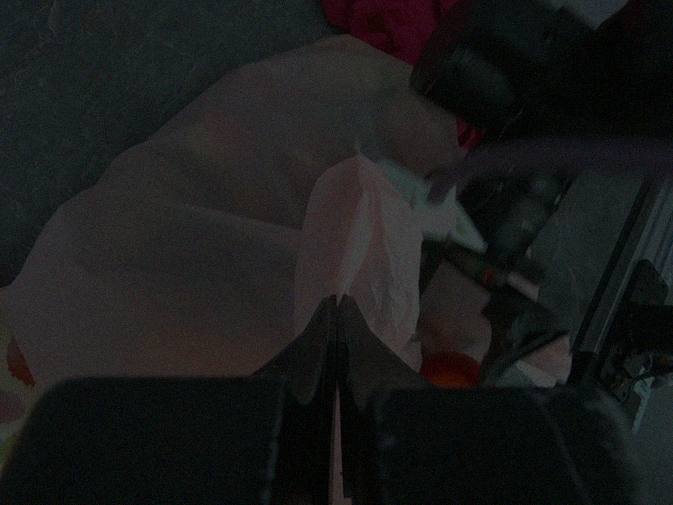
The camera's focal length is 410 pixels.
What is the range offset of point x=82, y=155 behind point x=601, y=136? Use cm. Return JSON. {"result_cm": 8.7}
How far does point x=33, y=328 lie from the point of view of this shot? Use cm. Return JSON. {"result_cm": 25.2}
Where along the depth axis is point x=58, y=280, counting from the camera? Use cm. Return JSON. {"result_cm": 26.7}
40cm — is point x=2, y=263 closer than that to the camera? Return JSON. {"result": true}
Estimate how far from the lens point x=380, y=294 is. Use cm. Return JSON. {"result_cm": 15.1}
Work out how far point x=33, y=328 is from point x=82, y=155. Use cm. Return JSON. {"result_cm": 12.0}
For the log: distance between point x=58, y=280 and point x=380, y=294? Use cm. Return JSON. {"result_cm": 23.1}
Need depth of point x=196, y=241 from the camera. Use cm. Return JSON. {"result_cm": 31.3}
